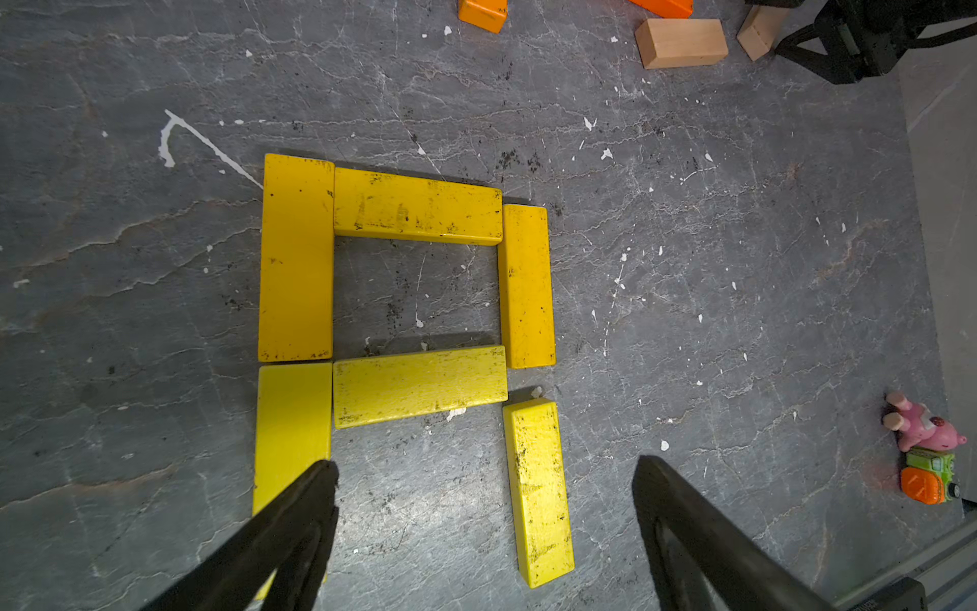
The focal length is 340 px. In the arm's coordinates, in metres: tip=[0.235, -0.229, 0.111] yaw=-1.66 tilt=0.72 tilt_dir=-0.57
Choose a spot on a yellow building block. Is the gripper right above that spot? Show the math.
Yellow building block: pixel (392, 206)
Where the gripper would land: (418, 420)
Gap right in the picture: about -0.020 m
Gap up in the picture: about 0.104 m
Picture right, in the arm's axes = (cos(yaw), sin(yaw)) = (cos(-1.66), sin(-1.66)) = (-0.089, -0.996)
Picture up, in the arm's axes = (-sin(yaw), cos(yaw)) = (0.996, -0.089)
Move = gap right * picture right + gap up * picture up = -0.020 * (-0.089, -0.996) + 0.104 * (0.996, -0.089) = (0.105, 0.011) m
Goal = tip + move = (0.235, -0.229) + (0.105, 0.011) = (0.340, -0.218) m
Distance to move = sqrt(0.105^2 + 0.011^2) = 0.106 m
Lined up (within 0.02 m)? 0.106 >= 0.02, so no
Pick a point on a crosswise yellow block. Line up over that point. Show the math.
Crosswise yellow block: pixel (537, 484)
Where the gripper would land: (418, 420)
Gap right in the picture: about 0.065 m
Gap up in the picture: about -0.035 m
Picture right, in the arm's axes = (cos(yaw), sin(yaw)) = (cos(-1.66), sin(-1.66)) = (-0.089, -0.996)
Picture up, in the arm's axes = (-sin(yaw), cos(yaw)) = (0.996, -0.089)
Move = gap right * picture right + gap up * picture up = 0.065 * (-0.089, -0.996) + (-0.035) * (0.996, -0.089) = (-0.041, -0.062) m
Goal = tip + move = (0.235, -0.229) + (-0.041, -0.062) = (0.194, -0.291) m
Distance to move = sqrt((-0.041)^2 + (-0.062)^2) = 0.074 m
Already lined up (within 0.02 m)? 0.074 >= 0.02, so no
